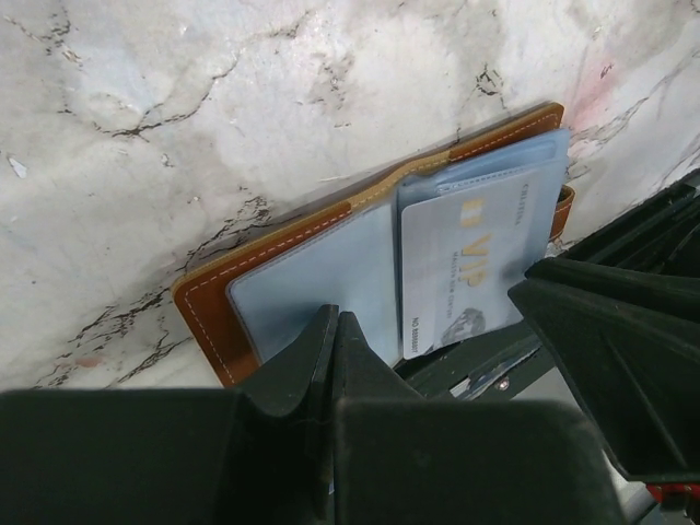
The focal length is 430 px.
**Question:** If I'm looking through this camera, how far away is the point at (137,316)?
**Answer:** 12.4 cm.

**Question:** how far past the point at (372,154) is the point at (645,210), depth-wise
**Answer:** 14.5 cm.

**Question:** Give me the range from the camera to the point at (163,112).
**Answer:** 9.8 cm.

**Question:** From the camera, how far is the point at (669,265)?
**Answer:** 32.4 cm.

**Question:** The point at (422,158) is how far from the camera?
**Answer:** 14.9 cm.

